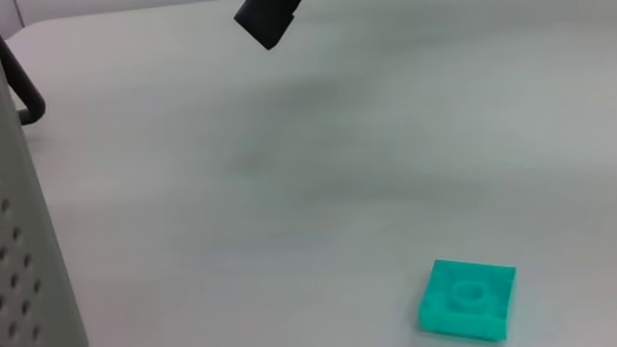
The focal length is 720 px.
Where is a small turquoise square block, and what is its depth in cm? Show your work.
Pixel: (468, 300)
Opposite edges: (425, 294), (511, 305)
Apparent size = √((511 − 425)² + (305 − 294)²) = 87 px
Actual size ≈ 3.1 cm
Distance = focal length × actual size / apparent size = 720 × 3.1 / 87 = 25.7 cm
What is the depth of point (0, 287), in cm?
20.4
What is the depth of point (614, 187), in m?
0.337
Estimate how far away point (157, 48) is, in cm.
62.7
